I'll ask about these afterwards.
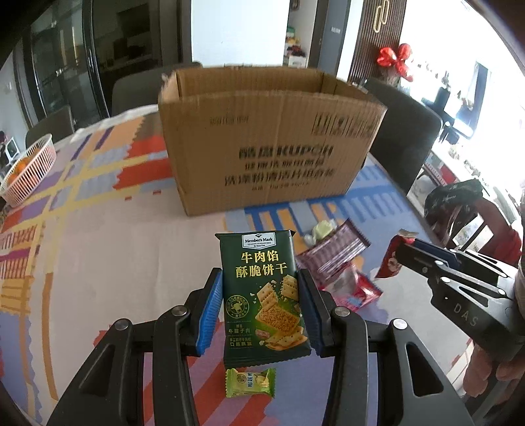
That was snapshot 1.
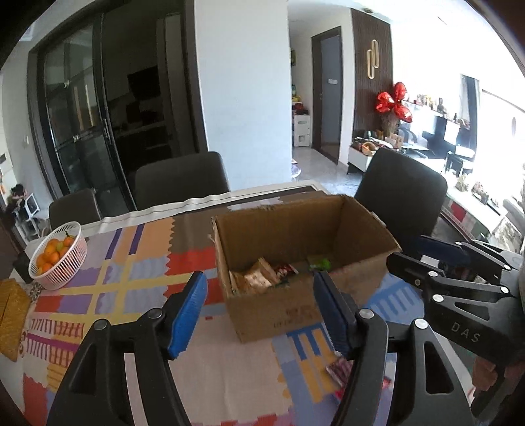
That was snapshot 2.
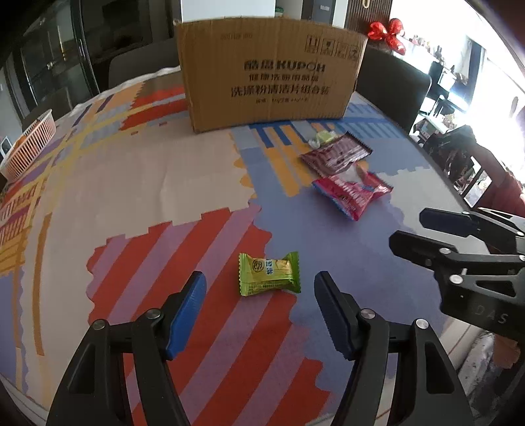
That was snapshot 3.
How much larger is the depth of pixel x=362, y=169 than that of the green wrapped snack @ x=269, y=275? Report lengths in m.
0.060 m
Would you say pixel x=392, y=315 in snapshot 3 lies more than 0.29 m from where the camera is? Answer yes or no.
no
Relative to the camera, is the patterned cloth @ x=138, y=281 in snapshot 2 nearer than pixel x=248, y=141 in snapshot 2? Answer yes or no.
yes
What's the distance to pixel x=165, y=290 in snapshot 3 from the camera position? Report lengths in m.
0.139 m
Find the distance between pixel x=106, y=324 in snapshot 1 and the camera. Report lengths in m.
0.154 m
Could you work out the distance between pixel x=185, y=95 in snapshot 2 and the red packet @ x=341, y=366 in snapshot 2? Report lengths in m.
1.539 m
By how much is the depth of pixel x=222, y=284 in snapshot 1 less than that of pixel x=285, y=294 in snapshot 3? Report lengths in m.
0.029 m
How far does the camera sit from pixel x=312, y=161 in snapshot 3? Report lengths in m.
0.213 m
